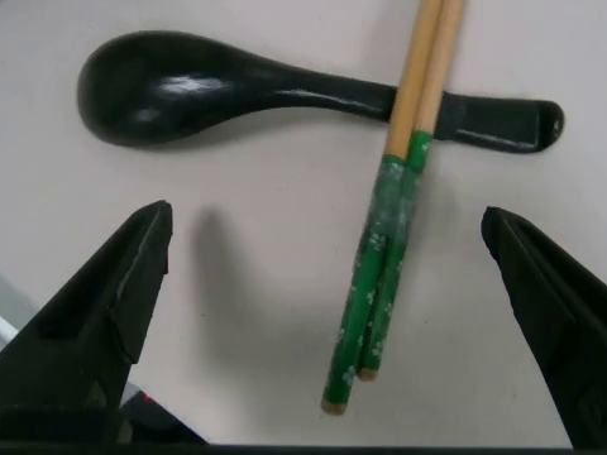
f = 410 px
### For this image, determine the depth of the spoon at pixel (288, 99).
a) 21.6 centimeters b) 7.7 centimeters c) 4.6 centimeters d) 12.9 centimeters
d

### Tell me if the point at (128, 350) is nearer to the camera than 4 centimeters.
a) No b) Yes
a

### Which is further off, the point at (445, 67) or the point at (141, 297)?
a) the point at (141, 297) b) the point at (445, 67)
b

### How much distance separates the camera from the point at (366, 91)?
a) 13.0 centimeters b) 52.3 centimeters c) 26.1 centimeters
a

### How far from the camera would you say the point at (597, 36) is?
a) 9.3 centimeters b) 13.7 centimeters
b

